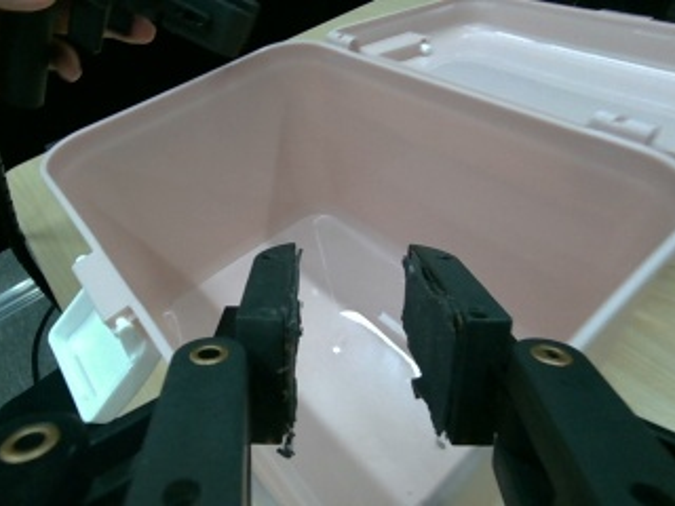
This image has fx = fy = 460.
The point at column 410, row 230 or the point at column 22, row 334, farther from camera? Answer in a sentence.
The point at column 22, row 334 is farther.
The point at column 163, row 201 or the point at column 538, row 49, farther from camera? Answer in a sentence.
The point at column 538, row 49 is farther.
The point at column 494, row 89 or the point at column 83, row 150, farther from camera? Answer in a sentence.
The point at column 494, row 89 is farther.
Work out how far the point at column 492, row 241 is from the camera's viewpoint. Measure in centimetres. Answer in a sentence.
I'd estimate 21.9 centimetres.
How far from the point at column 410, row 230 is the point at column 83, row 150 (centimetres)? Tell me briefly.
Close to 17.8 centimetres.
